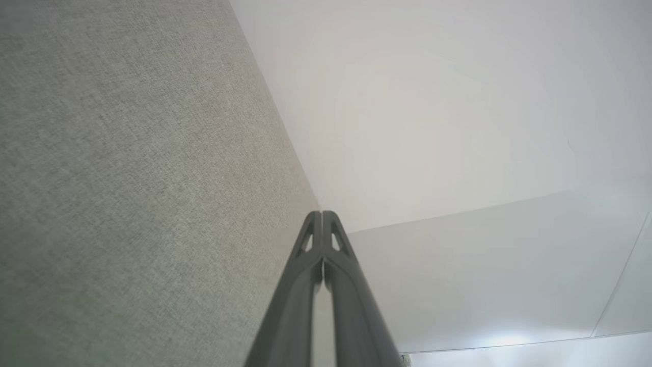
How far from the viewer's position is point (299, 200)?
1.256 feet

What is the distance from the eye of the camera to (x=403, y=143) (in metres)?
0.646

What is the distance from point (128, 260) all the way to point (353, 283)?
13.6 centimetres

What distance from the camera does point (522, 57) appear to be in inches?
19.39

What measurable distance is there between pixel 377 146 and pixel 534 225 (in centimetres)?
55.5

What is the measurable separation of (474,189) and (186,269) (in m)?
0.742

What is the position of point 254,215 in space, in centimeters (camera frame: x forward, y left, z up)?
(25.1, 7.0, -4.3)

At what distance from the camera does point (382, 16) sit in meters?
0.478

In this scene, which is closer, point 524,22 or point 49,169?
point 49,169

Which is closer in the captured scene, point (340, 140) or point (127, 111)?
point (127, 111)

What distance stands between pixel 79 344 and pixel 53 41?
0.150 metres

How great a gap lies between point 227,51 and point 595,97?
741 mm

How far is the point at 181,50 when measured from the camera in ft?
0.685

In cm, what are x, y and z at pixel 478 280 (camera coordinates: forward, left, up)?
(88.4, -56.3, -39.4)

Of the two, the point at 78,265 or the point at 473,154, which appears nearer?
the point at 78,265

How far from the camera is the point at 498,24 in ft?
1.530

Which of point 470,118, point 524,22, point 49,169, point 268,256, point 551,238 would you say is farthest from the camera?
point 551,238

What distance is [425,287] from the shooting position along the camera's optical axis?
0.916 metres

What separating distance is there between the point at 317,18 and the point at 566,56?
513 mm

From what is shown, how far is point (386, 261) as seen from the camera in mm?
847

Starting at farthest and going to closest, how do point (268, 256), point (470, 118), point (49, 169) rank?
point (470, 118), point (268, 256), point (49, 169)

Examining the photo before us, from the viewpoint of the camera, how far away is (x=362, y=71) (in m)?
0.559

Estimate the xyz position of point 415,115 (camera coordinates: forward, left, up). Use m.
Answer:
(0.598, -0.222, 0.136)
